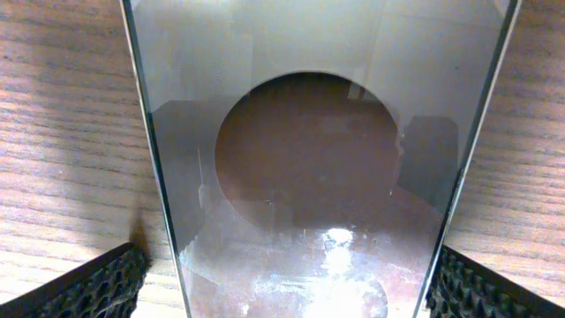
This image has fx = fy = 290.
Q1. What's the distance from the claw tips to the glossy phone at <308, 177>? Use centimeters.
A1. Roughly 3.8 centimeters

